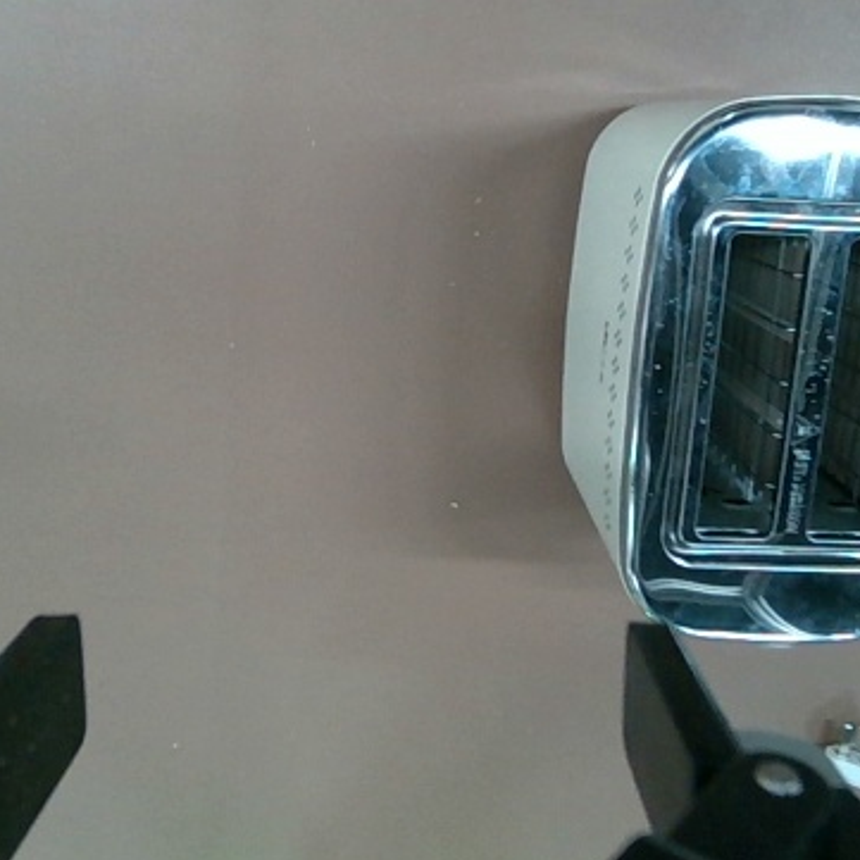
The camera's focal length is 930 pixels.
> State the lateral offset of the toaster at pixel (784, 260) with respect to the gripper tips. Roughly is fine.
Right by 17 cm
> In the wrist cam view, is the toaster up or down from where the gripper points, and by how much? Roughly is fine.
Up by 5 cm
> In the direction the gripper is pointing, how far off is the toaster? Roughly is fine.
25 cm
